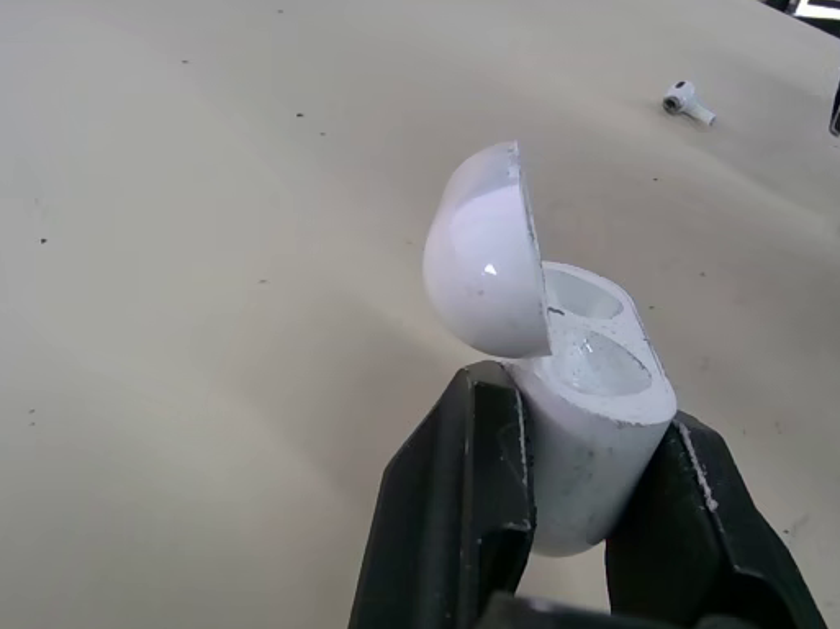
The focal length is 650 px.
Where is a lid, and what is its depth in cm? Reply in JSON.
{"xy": [483, 276], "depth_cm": 6.5}
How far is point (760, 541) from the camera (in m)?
0.065
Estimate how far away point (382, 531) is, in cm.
6.4
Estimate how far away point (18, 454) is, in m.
0.107
